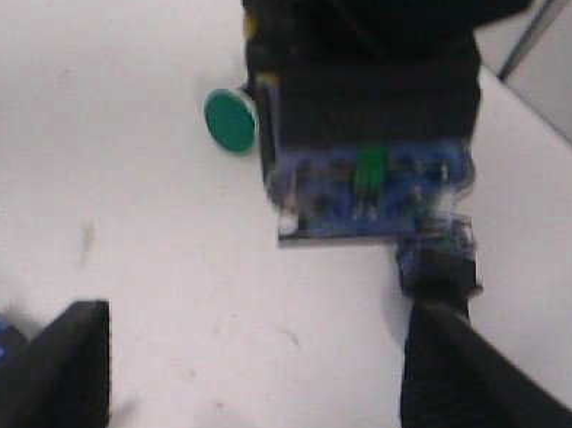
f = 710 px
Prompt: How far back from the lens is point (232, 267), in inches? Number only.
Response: 15.3

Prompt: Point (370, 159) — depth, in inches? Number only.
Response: 5.2

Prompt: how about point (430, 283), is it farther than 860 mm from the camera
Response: No

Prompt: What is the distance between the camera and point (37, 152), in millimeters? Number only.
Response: 391

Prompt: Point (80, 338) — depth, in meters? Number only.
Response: 0.096

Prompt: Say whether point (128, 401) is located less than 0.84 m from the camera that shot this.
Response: Yes

